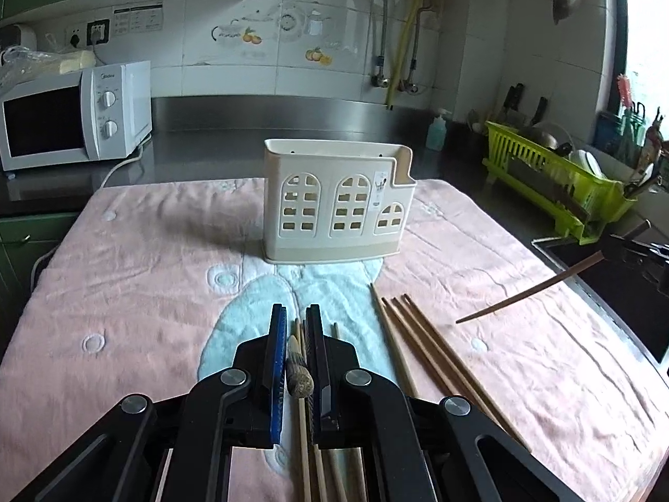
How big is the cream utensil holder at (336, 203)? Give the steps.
Actual span ≈ 15.7 cm
Opposite edges: (338, 262), (339, 141)
Span in the image = √((339 − 338)² + (262 − 141)²) = 121 px
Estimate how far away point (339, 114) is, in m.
1.15
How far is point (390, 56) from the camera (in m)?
1.06
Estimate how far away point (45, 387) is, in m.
0.20
